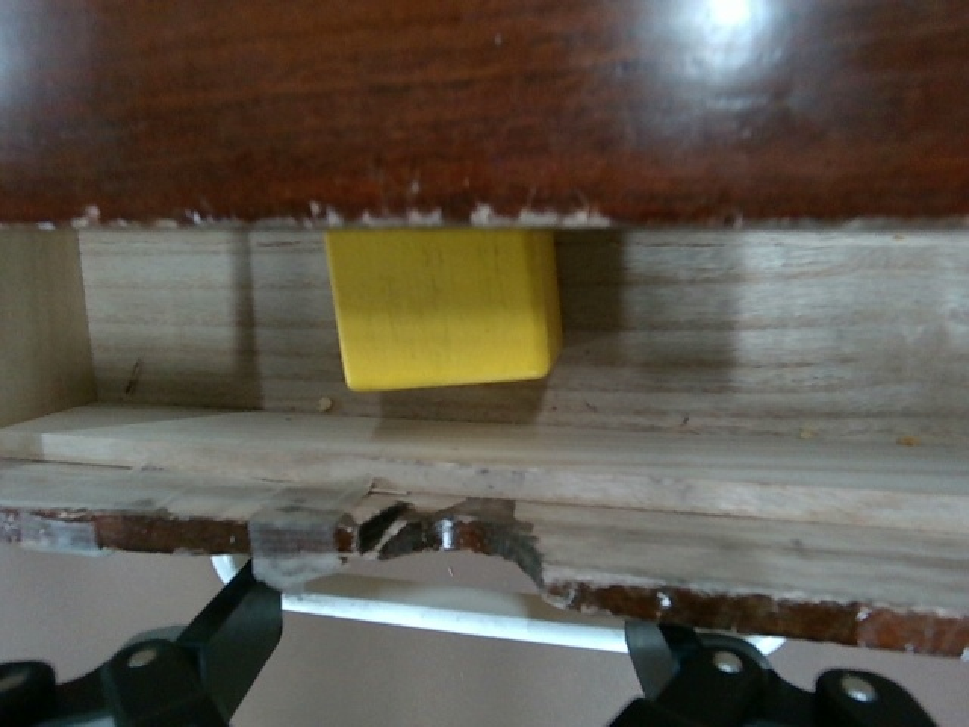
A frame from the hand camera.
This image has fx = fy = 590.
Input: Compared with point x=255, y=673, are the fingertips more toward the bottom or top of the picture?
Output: The fingertips are nearer the top of the picture than point x=255, y=673.
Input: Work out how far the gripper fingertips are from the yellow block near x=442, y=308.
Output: The gap is 82 millimeters.
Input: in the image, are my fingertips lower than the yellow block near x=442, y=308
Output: Yes.
